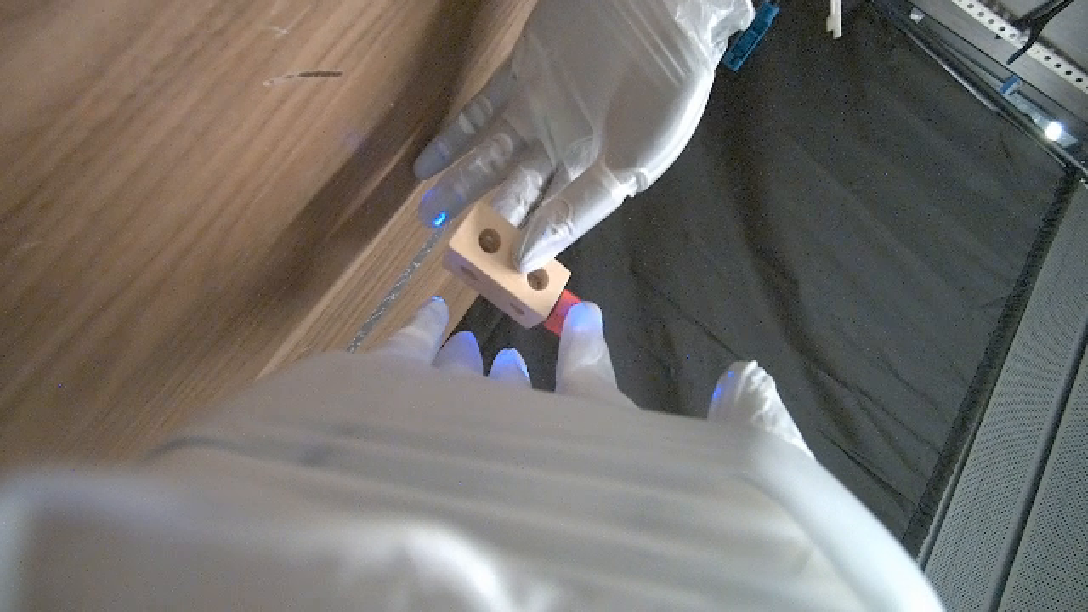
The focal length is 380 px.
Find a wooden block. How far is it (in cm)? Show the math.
Position in the image: (478, 260)
Opposite edges: (457, 230), (555, 303)
Span in pixels = sqrt((555 - 457)**2 + (303 - 230)**2) = 122 px
Physical span ~ 6.0 cm
Depth = focal length * physical span / span in pixels = 380 * 6.0 / 122 = 18.7 cm
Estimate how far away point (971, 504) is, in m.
1.112
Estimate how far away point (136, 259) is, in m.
0.149
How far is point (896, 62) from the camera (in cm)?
77.4
